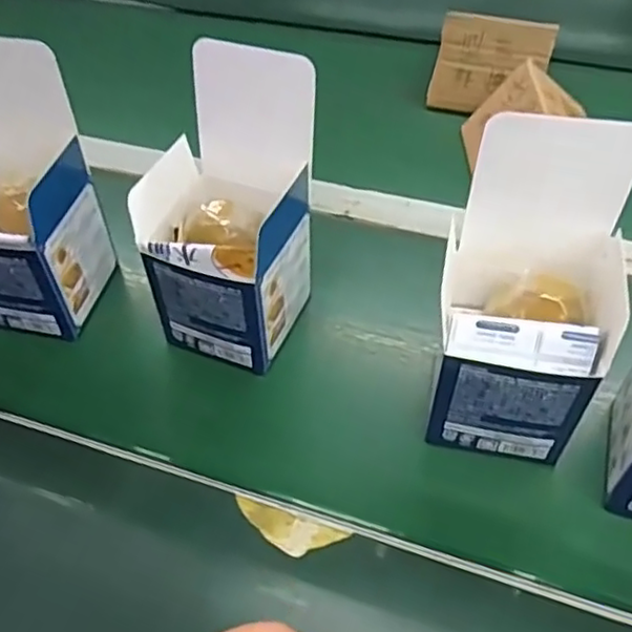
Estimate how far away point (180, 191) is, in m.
0.383
